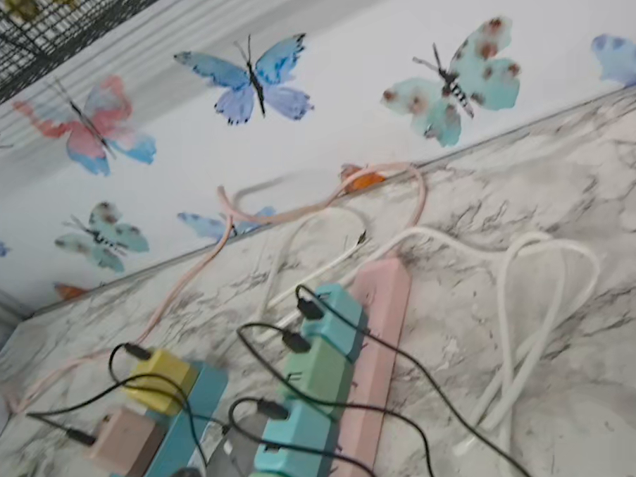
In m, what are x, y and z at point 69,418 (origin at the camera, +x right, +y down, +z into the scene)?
(-0.270, 0.188, 0.606)

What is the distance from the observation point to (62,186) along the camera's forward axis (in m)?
0.70

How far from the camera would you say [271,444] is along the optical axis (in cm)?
29.8

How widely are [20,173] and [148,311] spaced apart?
23.7 cm

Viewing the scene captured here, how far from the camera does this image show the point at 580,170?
0.37 meters

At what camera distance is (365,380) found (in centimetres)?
34.2

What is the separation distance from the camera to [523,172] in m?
0.41

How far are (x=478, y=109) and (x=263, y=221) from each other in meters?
0.31

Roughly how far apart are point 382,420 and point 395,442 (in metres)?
0.02

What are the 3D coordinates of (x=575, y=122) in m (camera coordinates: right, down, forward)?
(0.246, -0.103, 0.410)

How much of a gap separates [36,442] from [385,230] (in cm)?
45.9

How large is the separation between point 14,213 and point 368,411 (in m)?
0.63

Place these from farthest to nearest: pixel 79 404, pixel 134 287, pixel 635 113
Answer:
pixel 134 287 > pixel 79 404 > pixel 635 113

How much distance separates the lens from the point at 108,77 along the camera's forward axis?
56.0cm

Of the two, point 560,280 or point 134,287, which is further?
point 134,287

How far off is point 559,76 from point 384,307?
0.927 ft

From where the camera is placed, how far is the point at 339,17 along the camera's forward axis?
0.45 metres

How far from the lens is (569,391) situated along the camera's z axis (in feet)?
0.90

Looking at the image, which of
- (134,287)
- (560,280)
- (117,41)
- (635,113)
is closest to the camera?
(560,280)

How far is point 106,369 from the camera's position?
0.62m

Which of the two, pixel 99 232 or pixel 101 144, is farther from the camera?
pixel 99 232

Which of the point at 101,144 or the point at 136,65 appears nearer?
the point at 136,65

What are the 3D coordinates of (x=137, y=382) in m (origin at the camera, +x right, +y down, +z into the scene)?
(-0.142, 0.110, 0.430)
